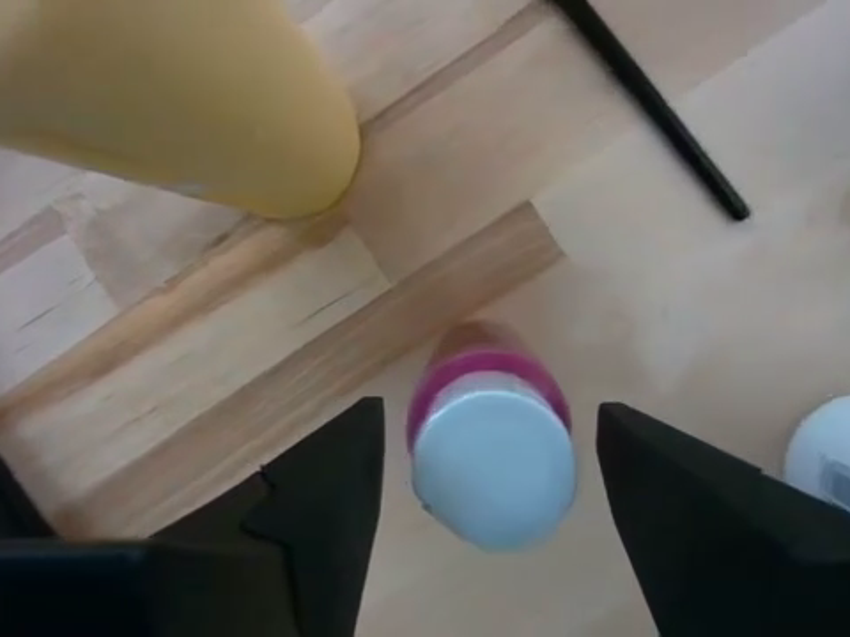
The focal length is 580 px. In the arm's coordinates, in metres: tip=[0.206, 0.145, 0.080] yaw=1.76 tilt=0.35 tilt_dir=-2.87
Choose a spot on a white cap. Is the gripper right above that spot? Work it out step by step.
White cap: at (493, 452)
Spot straight below the gripper: (493, 424)
Error right in the picture ~ -0.001 m
Error up in the picture ~ -0.002 m
Picture right, in the arm's axes = (cos(yaw), sin(yaw)) = (cos(1.76), sin(1.76)) = (-0.188, 0.982)
Picture up, in the arm's axes = (-sin(yaw), cos(yaw)) = (-0.982, -0.188)
Move = error right * picture right + error up * picture up = -0.001 * (-0.188, 0.982) + (-0.002) * (-0.982, -0.188) = (0.002, -0.001) m
Target = tip + move = (0.206, 0.145) + (0.002, -0.001) = (0.208, 0.144) m
Length of the move = sqrt(0.002**2 + (-0.001)**2) = 0.002 m
Lined up (within 0.02 m)? 0.002 < 0.02, so yes
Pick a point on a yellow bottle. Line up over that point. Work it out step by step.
Yellow bottle: at (174, 94)
Spot straight below the gripper: (493, 424)
Error right in the picture ~ -0.048 m
Error up in the picture ~ 0.053 m
Picture right, in the arm's axes = (cos(yaw), sin(yaw)) = (cos(1.76), sin(1.76)) = (-0.188, 0.982)
Picture up, in the arm's axes = (-sin(yaw), cos(yaw)) = (-0.982, -0.188)
Move = error right * picture right + error up * picture up = -0.048 * (-0.188, 0.982) + 0.053 * (-0.982, -0.188) = (-0.043, -0.057) m
Target = tip + move = (0.206, 0.145) + (-0.043, -0.057) = (0.163, 0.088) m
Length of the move = sqrt((-0.043)**2 + (-0.057)**2) = 0.071 m
Lined up before moving (within 0.02 m)? 0.071 >= 0.02, so no
